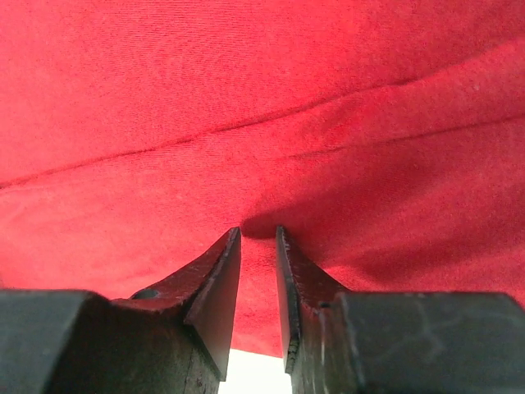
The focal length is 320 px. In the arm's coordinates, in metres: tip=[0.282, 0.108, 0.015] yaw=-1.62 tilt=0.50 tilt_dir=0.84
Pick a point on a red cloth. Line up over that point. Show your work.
Red cloth: at (358, 123)
Spot straight below the gripper: (258, 233)
Gap right in the picture ≈ 0.037 m
Gap up in the picture ≈ 0.057 m
Picture right, in the arm's axes = (cos(yaw), sin(yaw)) = (cos(-1.62), sin(-1.62)) = (-0.049, -0.999)
Picture up, in the arm's axes = (-sin(yaw), cos(yaw)) = (0.999, -0.049)
Move = gap right × picture right + gap up × picture up = 0.037 × (-0.049, -0.999) + 0.057 × (0.999, -0.049) = (0.055, -0.040) m
New position = tip + move = (0.282, 0.108) + (0.055, -0.040) = (0.337, 0.068) m
Distance to move = √(0.055² + (-0.040)²) = 0.068 m
Lined up to begin with (within 0.02 m)? 0.068 ≥ 0.02, so no
